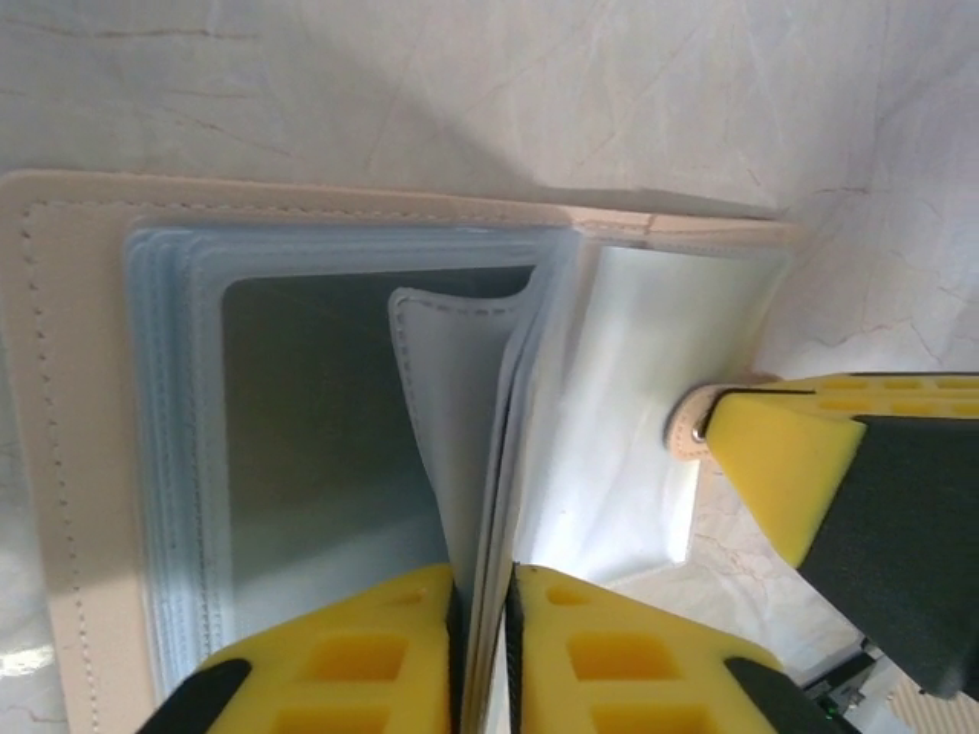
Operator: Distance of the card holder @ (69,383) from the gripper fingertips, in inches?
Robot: 2.6 in
